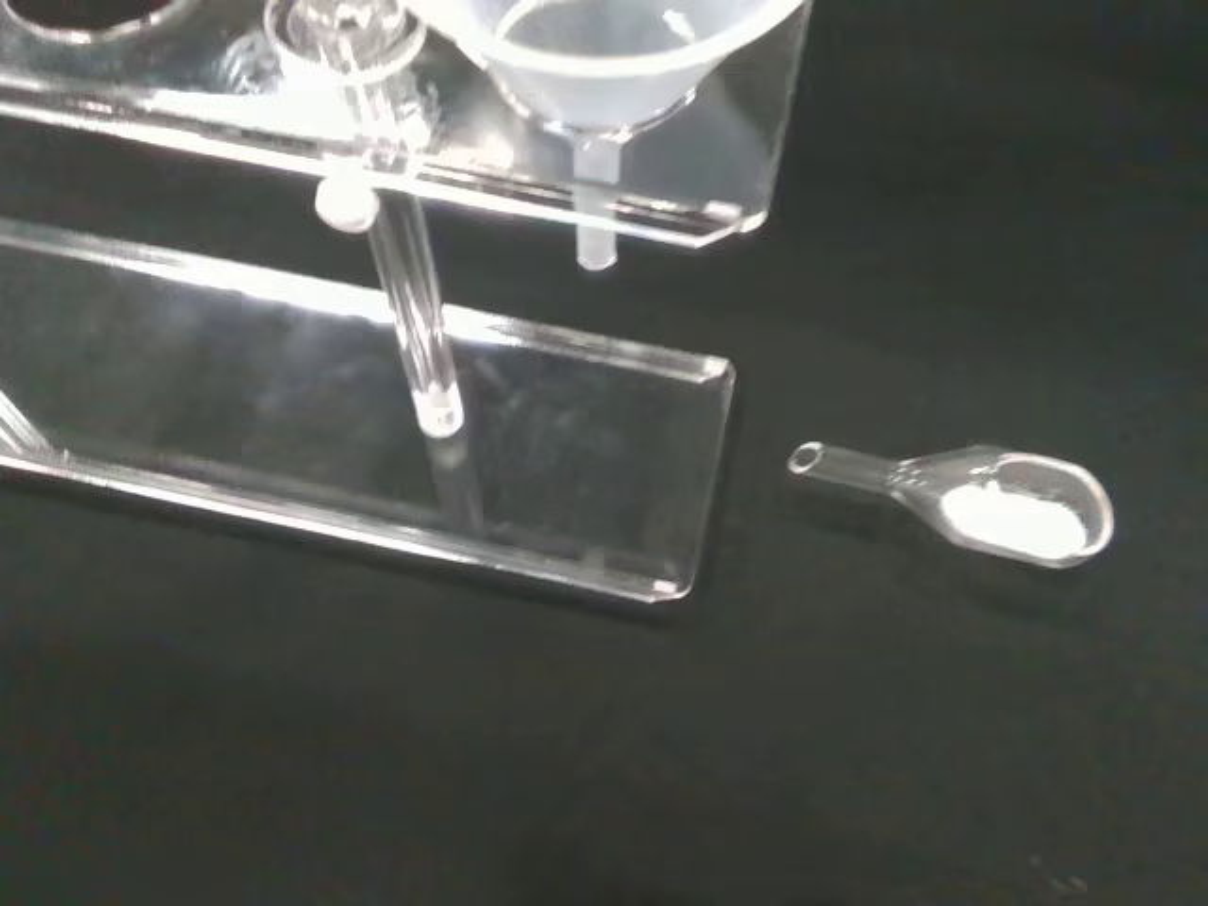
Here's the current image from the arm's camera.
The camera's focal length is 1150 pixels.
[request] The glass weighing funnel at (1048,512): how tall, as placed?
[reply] 1.6 centimetres.
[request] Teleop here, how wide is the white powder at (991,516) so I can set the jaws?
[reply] 1.9 centimetres.
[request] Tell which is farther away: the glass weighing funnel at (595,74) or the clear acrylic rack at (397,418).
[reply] The clear acrylic rack.
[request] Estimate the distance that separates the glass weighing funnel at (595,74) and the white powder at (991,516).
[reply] 24.6 centimetres.
